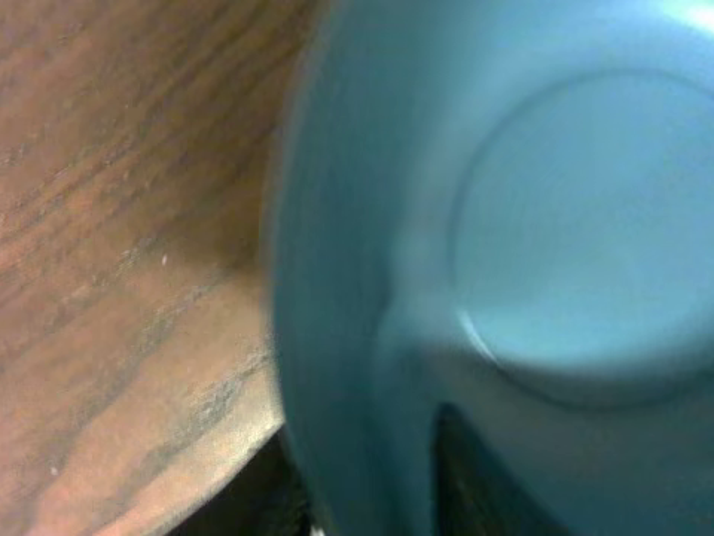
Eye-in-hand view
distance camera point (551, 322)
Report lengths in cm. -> About 12.3 cm.
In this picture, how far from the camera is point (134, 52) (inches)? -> About 4.8 in.
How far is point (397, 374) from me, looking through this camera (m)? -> About 0.113 m.
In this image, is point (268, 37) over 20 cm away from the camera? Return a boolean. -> False
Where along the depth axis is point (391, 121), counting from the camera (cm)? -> About 11.5 cm.
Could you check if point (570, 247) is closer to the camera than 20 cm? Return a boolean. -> True
